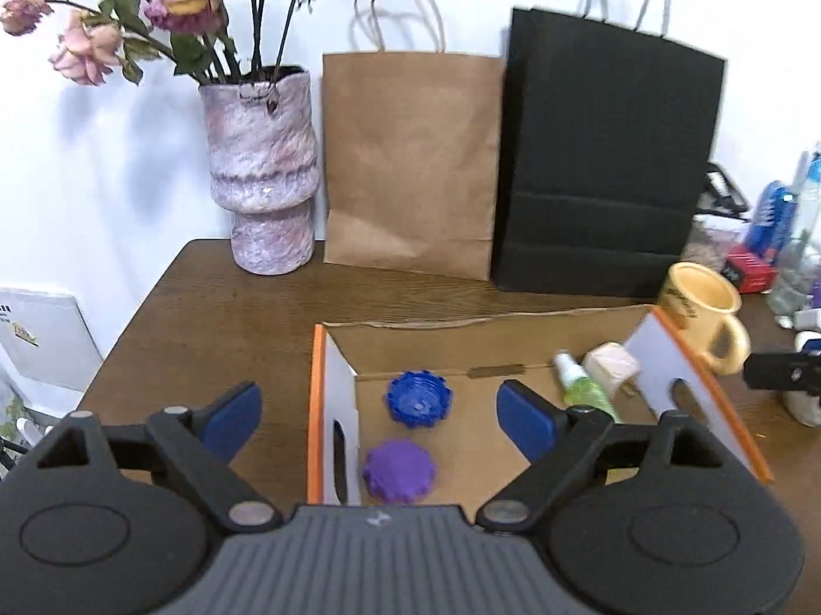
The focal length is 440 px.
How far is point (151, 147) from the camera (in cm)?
55.8
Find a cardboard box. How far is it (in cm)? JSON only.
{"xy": [355, 360], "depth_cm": 37.9}
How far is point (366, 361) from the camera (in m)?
0.38
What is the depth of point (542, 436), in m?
0.11
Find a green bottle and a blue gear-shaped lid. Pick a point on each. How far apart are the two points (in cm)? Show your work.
Green bottle: at (581, 389), depth ≈ 34.4 cm
Blue gear-shaped lid: at (419, 396), depth ≈ 35.3 cm
Offset in the image plane ≈ 14.3 cm
Depth offset = 35.3 − 34.4 = 0.9 cm
Distance = √(offset in the image plane² + depth offset²) = √(14.3² + 0.9²) = 14.3 cm
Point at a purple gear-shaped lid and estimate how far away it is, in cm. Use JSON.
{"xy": [397, 467], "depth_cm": 29.8}
